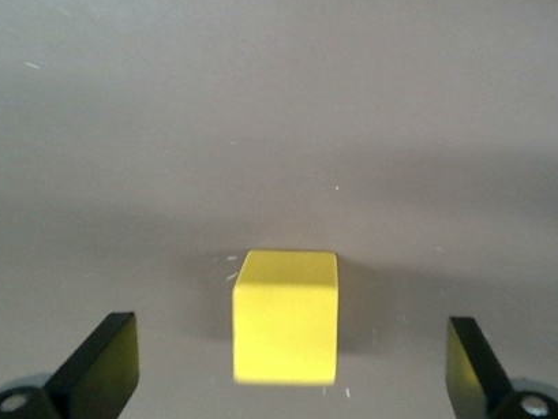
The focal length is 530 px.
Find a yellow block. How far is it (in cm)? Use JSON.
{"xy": [285, 317], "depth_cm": 24.7}
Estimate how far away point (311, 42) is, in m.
0.278
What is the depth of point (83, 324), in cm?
30.4
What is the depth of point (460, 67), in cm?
27.9
